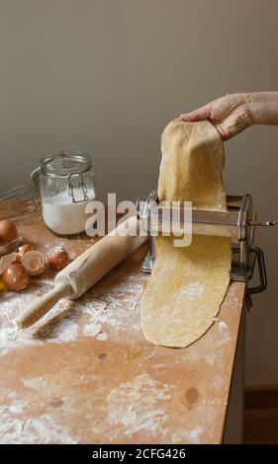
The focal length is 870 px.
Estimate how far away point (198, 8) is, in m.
1.834
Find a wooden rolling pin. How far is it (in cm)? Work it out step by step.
Position in the image: (86, 270)
Edge pixels: (19, 326), (139, 225)
Span in pixels = sqrt((139 - 19)^2 + (326 - 225)^2) = 157 px
True span: about 27.6 cm
Distance = focal length * true span / span in pixels = 870 * 27.6 / 157 = 152.9 cm
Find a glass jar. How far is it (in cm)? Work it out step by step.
Position in the image: (65, 191)
Edge pixels: (65, 152), (65, 234)
Span in pixels = 234 - 152 = 82 px
True span: about 16.1 cm
Distance = focal length * true span / span in pixels = 870 * 16.1 / 82 = 170.8 cm
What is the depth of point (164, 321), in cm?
142.7
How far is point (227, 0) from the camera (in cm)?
182.8
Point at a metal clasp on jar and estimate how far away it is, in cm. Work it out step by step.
Position in the image: (76, 186)
Edge pixels: (73, 174), (80, 201)
Span in pixels = sqrt((80 - 73)^2 + (201 - 174)^2) = 28 px
True span: about 5.6 cm
Distance = focal length * true span / span in pixels = 870 * 5.6 / 28 = 174.0 cm
